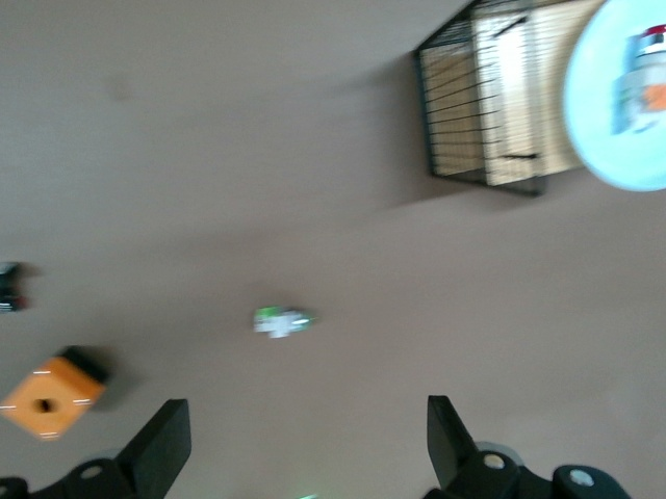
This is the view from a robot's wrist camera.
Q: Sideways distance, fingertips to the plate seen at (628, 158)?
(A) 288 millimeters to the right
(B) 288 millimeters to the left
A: (A) 288 millimeters to the right
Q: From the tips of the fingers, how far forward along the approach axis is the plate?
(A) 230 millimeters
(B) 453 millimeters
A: (A) 230 millimeters
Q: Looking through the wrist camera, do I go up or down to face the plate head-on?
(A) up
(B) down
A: (A) up
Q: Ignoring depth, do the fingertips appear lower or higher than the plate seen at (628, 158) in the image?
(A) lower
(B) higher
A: (A) lower
